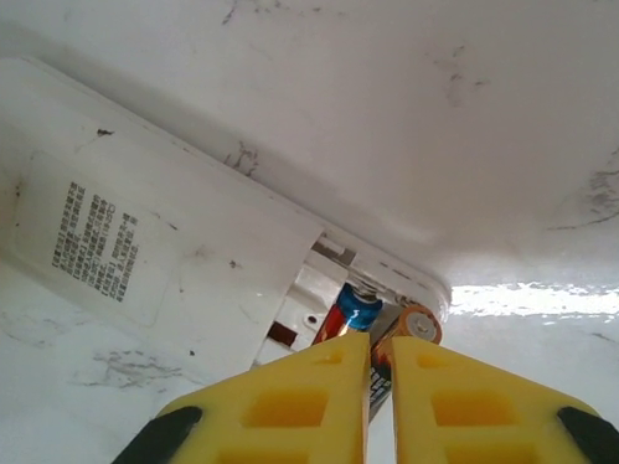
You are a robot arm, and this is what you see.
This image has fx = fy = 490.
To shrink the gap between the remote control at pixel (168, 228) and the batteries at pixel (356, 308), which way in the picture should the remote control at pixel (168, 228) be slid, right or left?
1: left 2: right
2
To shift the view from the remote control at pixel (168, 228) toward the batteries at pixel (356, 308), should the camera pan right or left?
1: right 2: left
1
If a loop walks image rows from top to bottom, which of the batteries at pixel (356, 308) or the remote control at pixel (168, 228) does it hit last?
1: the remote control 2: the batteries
2
